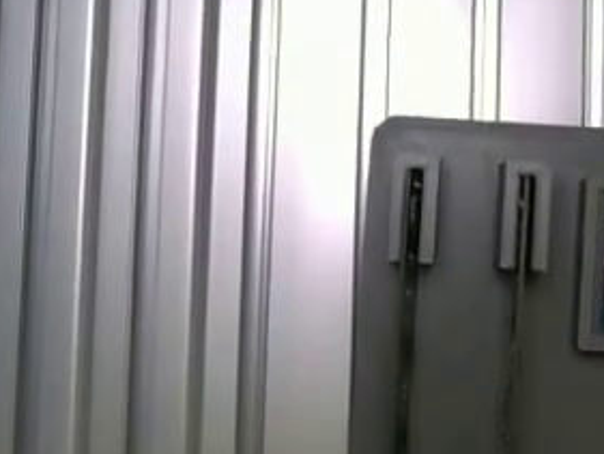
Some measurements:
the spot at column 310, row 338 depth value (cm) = 30
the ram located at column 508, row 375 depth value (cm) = 28
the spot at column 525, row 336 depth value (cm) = 28
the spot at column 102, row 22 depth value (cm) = 31
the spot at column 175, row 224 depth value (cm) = 31
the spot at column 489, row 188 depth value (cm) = 28
